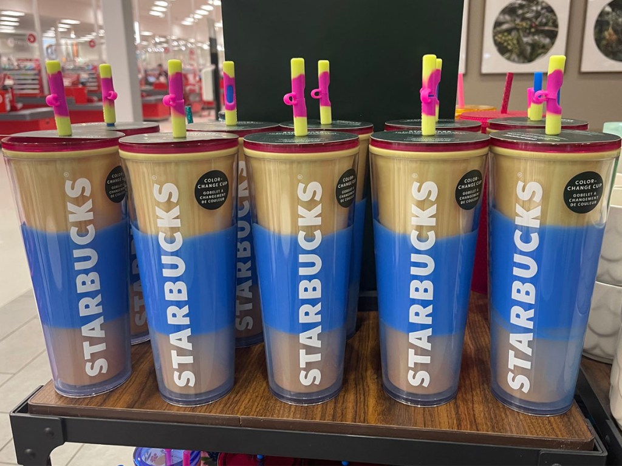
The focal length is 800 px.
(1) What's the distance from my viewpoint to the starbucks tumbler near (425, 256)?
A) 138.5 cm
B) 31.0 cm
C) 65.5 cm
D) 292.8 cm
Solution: C
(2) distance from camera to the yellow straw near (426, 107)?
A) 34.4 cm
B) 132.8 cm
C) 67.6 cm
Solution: C
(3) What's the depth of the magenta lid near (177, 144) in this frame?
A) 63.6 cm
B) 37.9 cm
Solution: A
